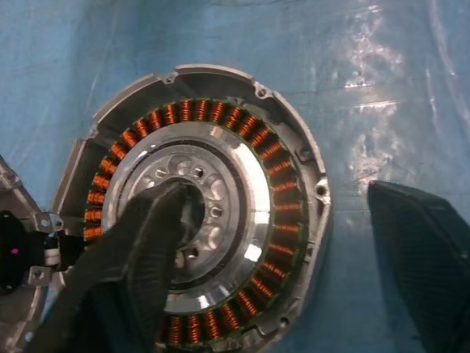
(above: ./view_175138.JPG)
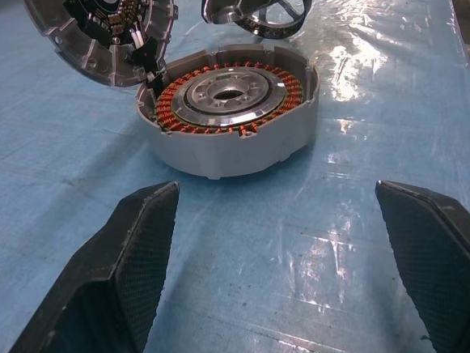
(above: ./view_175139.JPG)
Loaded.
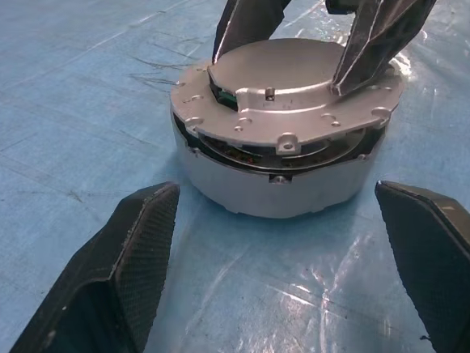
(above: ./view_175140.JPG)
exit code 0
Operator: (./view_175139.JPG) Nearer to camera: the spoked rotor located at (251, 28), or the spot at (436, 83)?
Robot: Should be the spot at (436, 83).
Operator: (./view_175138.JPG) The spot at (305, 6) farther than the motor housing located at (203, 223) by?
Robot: That's about 3.1 centimeters.
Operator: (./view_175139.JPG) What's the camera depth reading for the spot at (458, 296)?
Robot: It's roughly 6.5 centimeters from the lens.
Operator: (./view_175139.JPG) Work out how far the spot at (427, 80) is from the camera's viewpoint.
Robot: The depth is 21.0 centimeters.
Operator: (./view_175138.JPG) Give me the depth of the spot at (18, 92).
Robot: Somewhere near 19.2 centimeters.
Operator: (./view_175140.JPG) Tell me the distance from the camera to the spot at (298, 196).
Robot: Somewhere near 12.0 centimeters.
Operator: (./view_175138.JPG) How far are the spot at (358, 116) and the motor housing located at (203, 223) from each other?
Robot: The distance is about 6.8 centimeters.
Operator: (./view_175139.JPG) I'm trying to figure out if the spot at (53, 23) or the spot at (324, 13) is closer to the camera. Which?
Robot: I'd say the spot at (53, 23).
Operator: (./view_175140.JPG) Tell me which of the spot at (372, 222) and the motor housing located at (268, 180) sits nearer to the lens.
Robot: The motor housing located at (268, 180), I think.
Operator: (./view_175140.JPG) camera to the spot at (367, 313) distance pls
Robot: Its depth is about 11.1 centimeters.
